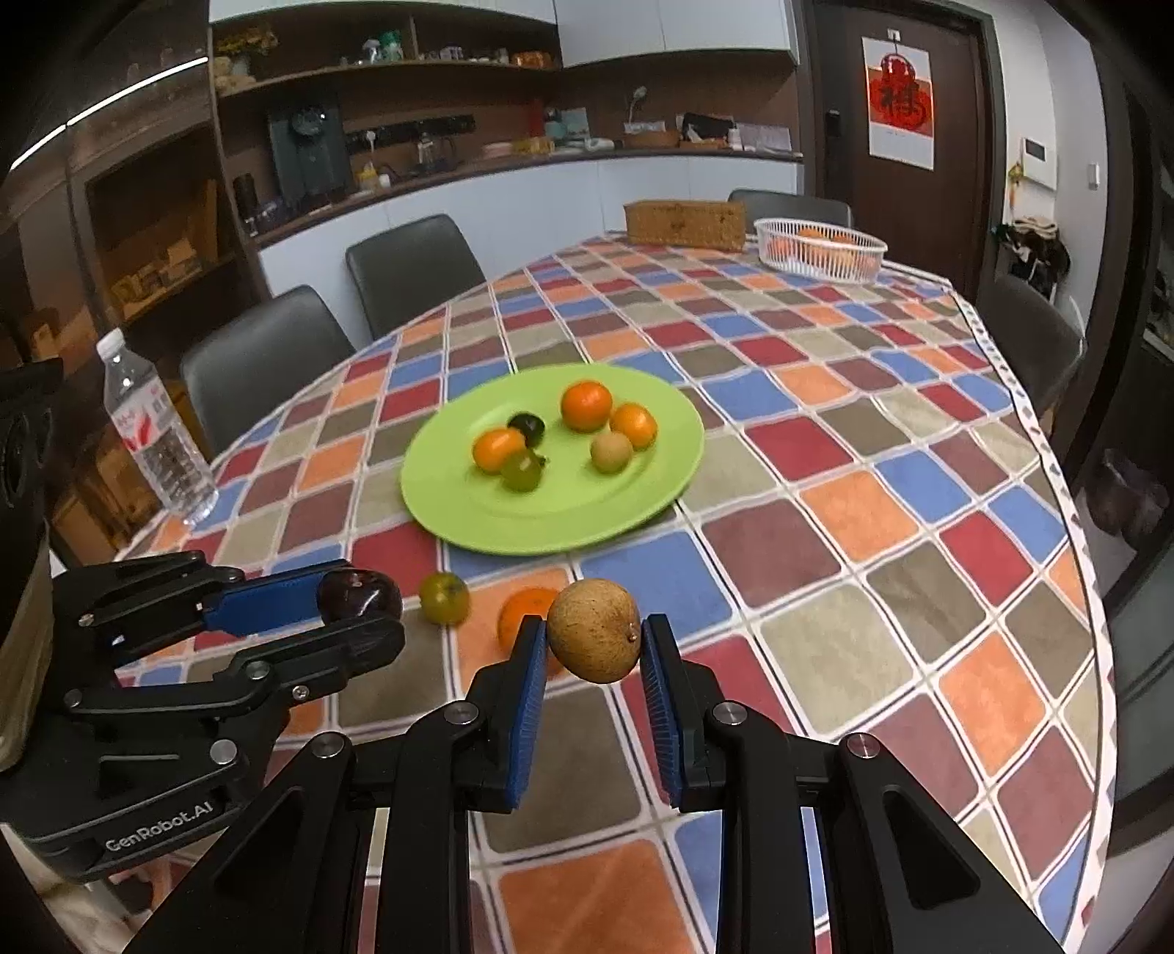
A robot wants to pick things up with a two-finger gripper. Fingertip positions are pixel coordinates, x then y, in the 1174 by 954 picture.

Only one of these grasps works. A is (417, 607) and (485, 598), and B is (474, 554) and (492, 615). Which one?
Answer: A

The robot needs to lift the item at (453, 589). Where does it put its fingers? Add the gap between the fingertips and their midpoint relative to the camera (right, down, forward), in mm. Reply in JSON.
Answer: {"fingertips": [[413, 631], [486, 586]], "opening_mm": 49, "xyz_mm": [-79, 57, 237]}

